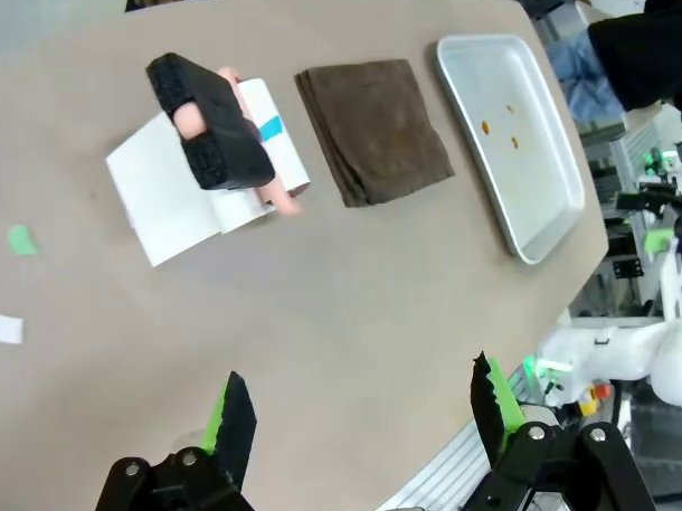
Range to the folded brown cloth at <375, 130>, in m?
0.439 m
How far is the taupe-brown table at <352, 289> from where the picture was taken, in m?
0.415 m
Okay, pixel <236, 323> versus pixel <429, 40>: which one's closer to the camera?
Pixel <236, 323>
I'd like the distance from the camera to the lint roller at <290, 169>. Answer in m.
0.322 m
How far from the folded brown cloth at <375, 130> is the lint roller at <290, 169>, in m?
0.158 m
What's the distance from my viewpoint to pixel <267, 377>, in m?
0.356 m
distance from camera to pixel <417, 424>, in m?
0.447 m
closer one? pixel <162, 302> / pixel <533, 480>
Pixel <533, 480>
